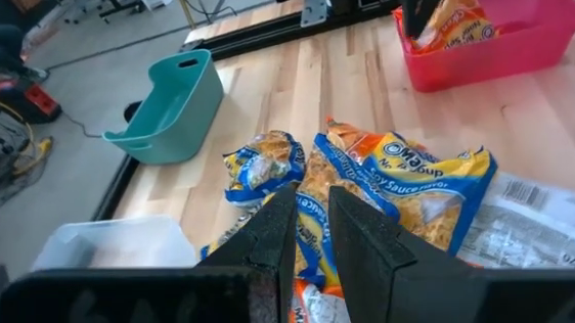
(1) Where would the teal bin at x=162, y=138 land, top or bottom, once the image is given a quarter-turn clockwise?
Solution: Top
(2) Sliding the camera sideways to centre the orange packet at x=457, y=27, which way should it move, left or right?
Solution: Right
